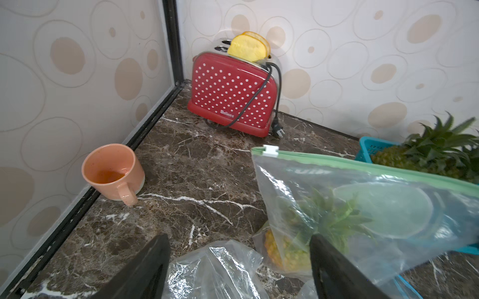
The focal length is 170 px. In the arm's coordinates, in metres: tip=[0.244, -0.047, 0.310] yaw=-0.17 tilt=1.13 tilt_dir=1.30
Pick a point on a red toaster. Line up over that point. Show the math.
Red toaster: pixel (228, 79)
Spot straight below the gripper: (207, 273)
Offset right in the image ≈ 0.008 m
Offset up in the image ≈ 0.389 m
Image right, in the arm's axes = (cos(yaw), sin(yaw)) = (cos(-0.17), sin(-0.17)) = (0.986, -0.169)
Image up, in the arm's axes = (-sin(yaw), cos(yaw)) = (0.169, 0.986)
Move = offset right * image right + offset up * image up = 0.008 * (0.986, -0.169) + 0.389 * (0.169, 0.986) = (0.074, 0.382) m
Target = tip + move = (0.244, -0.047) + (0.074, 0.382) = (0.318, 0.335) m
Length of the move = sqrt(0.074^2 + 0.382^2) = 0.389 m
Lined up already (within 0.02 m)? 0.389 >= 0.02, so no
